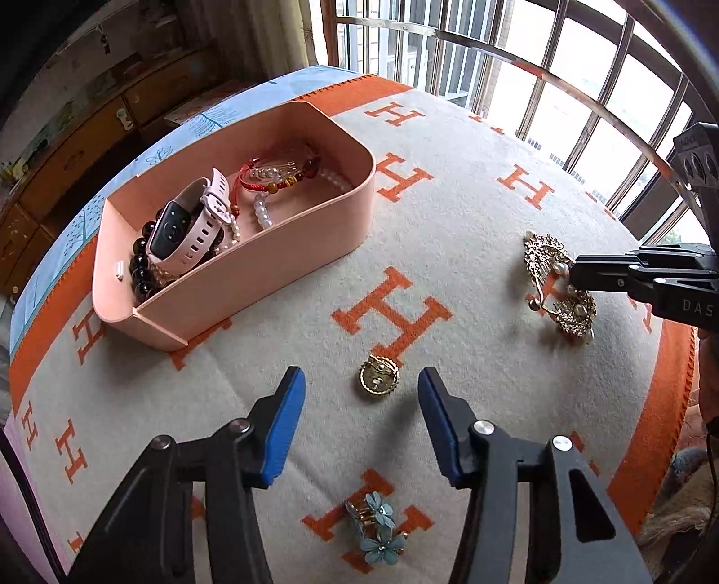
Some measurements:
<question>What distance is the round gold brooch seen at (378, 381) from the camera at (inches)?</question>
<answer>Roughly 5.0 inches.</answer>
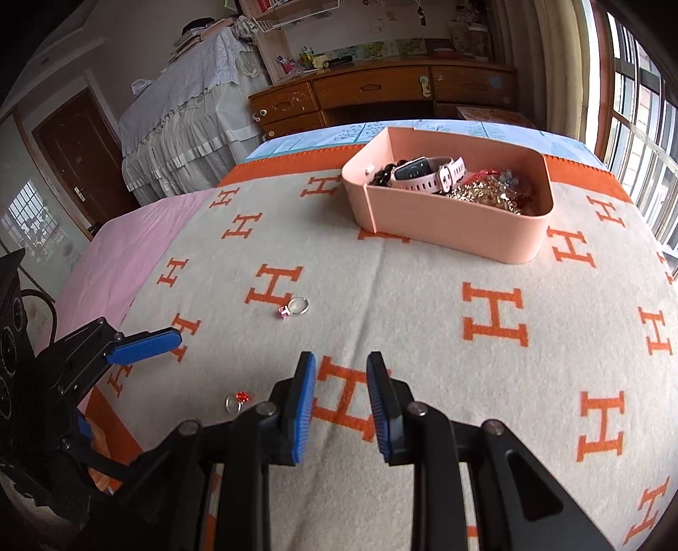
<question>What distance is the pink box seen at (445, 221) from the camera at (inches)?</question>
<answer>Roughly 6.6 inches.</answer>
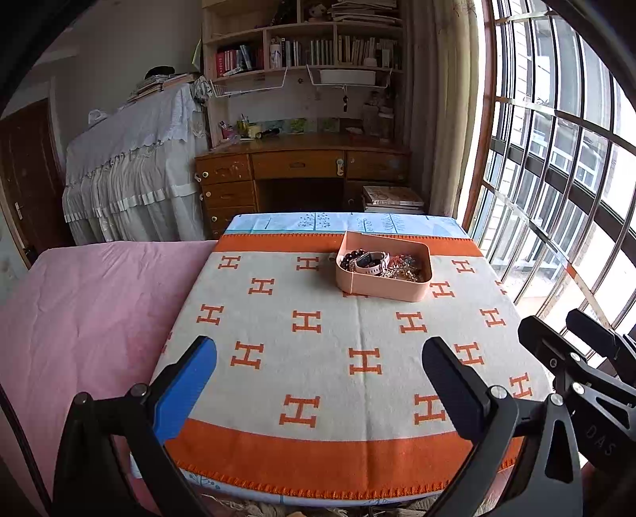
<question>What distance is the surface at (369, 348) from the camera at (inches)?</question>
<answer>Roughly 13.5 inches.</answer>
